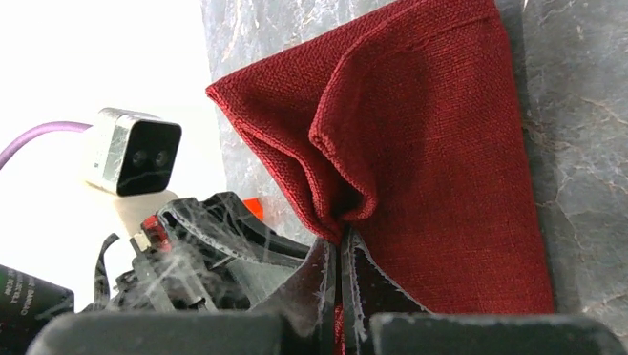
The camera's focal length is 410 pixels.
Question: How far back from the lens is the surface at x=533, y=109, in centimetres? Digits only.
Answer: 12.9

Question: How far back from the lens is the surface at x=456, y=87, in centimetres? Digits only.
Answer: 13.2

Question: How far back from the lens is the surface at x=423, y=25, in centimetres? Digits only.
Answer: 12.8

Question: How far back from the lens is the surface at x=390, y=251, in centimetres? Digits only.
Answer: 14.5

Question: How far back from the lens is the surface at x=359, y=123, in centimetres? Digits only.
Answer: 13.1

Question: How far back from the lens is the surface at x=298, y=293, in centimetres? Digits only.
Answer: 8.8

